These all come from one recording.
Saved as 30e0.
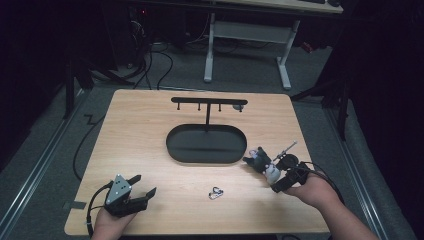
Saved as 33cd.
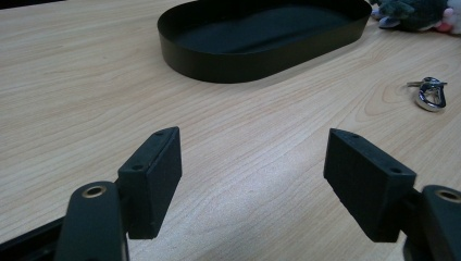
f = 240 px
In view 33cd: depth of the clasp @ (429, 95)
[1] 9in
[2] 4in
1

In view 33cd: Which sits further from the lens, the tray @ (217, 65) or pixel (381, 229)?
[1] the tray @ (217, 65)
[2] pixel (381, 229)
1

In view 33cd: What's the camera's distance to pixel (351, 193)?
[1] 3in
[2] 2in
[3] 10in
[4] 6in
1

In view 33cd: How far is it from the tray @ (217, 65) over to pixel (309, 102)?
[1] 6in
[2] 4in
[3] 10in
2

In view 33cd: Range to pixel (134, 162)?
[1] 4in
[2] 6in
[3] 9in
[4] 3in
4

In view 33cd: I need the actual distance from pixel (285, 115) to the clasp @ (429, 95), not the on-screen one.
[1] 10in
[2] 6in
2

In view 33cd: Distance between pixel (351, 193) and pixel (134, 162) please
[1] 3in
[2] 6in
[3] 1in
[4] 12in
1

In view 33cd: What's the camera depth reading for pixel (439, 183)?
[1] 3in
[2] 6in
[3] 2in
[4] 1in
2

